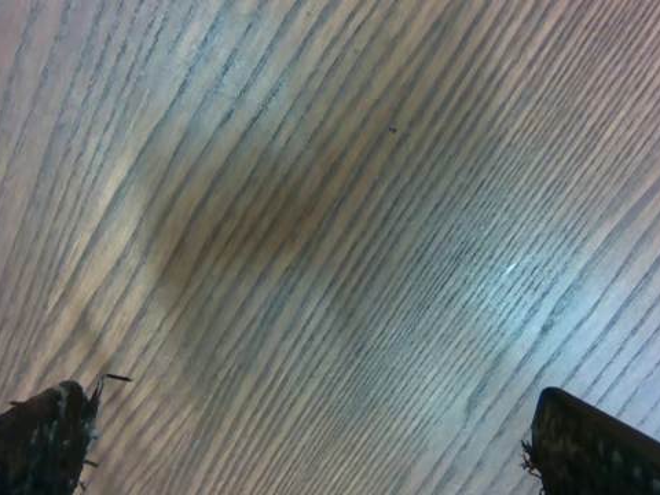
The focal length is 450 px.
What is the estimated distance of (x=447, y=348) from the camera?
181mm

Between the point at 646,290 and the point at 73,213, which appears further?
the point at 646,290

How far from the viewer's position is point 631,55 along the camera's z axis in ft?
0.50

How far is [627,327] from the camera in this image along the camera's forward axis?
0.18m

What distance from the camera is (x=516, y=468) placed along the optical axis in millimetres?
200

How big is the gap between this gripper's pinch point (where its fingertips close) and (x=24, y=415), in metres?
0.05

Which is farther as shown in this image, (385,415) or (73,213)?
(385,415)

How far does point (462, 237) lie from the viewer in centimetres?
16.8

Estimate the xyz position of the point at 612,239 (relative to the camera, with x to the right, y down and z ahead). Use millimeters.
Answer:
(108, -3, 172)

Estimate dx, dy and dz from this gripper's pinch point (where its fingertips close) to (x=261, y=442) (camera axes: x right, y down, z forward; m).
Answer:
(-0.027, 0.048, 0.094)

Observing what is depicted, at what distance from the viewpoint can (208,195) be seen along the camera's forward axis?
159mm

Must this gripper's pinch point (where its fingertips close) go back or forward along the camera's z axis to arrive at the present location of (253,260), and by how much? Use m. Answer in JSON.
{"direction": "forward", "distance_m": 0.071}

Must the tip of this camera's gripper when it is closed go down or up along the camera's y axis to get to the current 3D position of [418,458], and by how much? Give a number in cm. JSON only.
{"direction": "down", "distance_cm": 5.8}

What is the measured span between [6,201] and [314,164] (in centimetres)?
11.1

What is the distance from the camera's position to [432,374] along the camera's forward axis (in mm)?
184

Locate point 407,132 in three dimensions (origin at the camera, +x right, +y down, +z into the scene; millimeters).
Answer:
(27, -40, 156)

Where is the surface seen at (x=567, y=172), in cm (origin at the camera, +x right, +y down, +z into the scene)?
(8.6, -2.7, 16.3)

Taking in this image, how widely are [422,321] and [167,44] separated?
0.444ft

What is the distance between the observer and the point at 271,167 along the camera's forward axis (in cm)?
15.7

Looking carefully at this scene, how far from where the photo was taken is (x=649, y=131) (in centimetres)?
16.1

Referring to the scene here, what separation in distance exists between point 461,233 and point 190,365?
118 millimetres

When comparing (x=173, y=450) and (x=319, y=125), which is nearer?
(x=319, y=125)

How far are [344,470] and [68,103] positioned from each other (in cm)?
18.1
